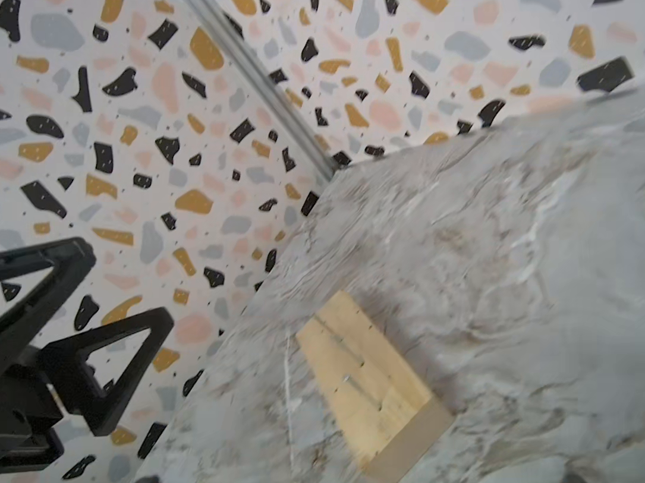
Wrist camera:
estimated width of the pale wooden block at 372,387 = 3 in.
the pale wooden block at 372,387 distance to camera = 14 in.
